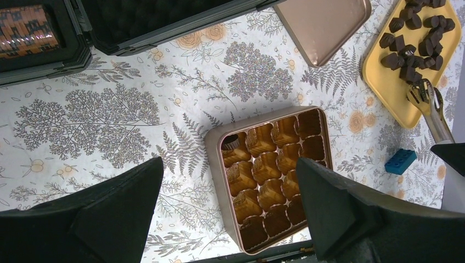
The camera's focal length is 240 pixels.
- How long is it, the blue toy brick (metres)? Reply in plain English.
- The estimate for the length of the blue toy brick is 0.069 m.
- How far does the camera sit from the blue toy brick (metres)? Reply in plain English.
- The range from the camera to the blue toy brick is 0.514 m.
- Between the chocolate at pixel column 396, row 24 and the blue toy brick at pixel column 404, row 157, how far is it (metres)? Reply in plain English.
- The 3D distance between the blue toy brick at pixel column 404, row 157 and the chocolate at pixel column 396, row 24 comes to 0.281 m.
